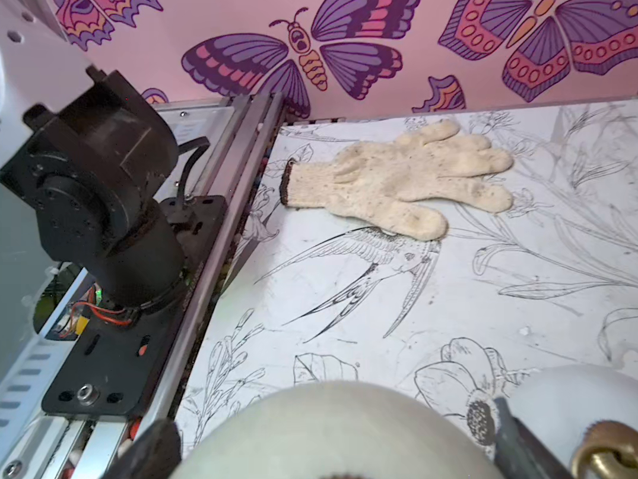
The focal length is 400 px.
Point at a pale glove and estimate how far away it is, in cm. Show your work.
Location: (369, 186)
Edges: (326, 209), (512, 160)
Apparent size = √((512 - 326)² + (209 - 160)²) = 192 px
Actual size ≈ 18.2 cm
Depth = focal length · actual size / apparent size = 400 · 18.2 / 192 = 37.9 cm
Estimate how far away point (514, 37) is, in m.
0.484
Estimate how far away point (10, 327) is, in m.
0.319
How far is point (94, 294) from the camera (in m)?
0.307
